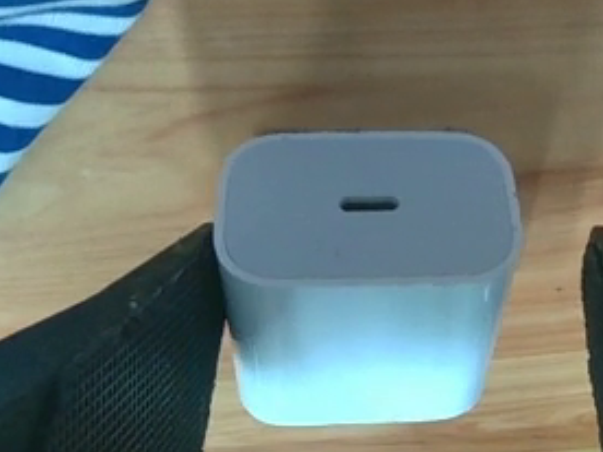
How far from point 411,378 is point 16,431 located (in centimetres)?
6.7

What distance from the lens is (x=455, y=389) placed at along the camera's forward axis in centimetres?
13.7

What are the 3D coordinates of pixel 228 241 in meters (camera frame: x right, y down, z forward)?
(-0.009, 0.002, 0.125)

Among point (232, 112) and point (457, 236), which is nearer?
point (457, 236)

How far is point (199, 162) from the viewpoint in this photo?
14.9cm

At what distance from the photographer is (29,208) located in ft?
0.518

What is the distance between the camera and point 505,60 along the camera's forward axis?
0.130 metres

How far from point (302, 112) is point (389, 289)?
0.034 m

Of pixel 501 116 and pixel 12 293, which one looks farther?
pixel 12 293

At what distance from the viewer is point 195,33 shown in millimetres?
127

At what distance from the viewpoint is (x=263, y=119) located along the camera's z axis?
141 mm

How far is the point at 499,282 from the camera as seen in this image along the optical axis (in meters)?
0.119

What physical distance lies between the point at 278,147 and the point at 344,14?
0.068 feet

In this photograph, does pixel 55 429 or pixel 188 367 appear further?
pixel 188 367

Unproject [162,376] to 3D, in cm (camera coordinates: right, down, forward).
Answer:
(-1.6, 1.8, 11.8)

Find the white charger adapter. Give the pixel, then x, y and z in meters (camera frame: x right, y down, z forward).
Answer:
(363, 278), at (0.008, 0.006, 0.119)

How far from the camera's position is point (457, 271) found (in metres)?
0.117
